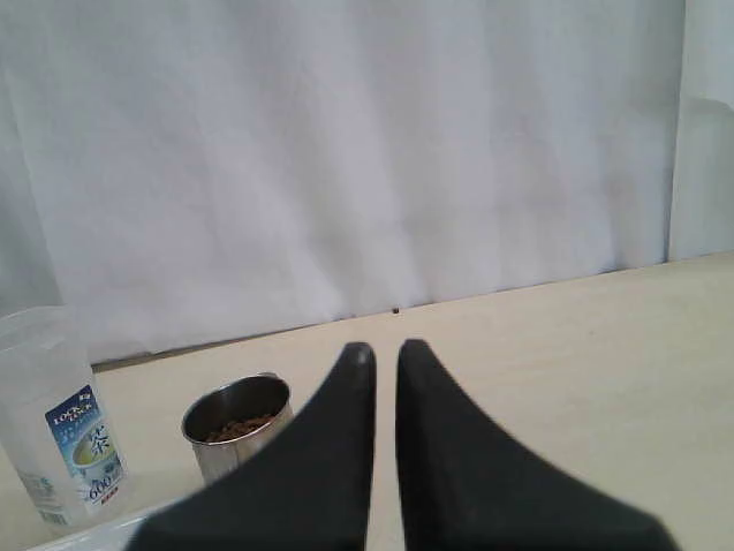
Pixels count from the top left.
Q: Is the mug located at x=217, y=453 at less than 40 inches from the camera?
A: Yes
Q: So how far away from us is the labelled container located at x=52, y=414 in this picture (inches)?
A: ~16.4 inches
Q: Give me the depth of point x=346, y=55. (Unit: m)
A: ~0.600 meters
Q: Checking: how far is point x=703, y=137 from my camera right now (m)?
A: ~0.642 meters
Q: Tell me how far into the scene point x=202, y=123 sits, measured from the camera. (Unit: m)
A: ~0.626 meters
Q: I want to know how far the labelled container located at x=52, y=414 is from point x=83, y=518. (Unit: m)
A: ~0.093 meters
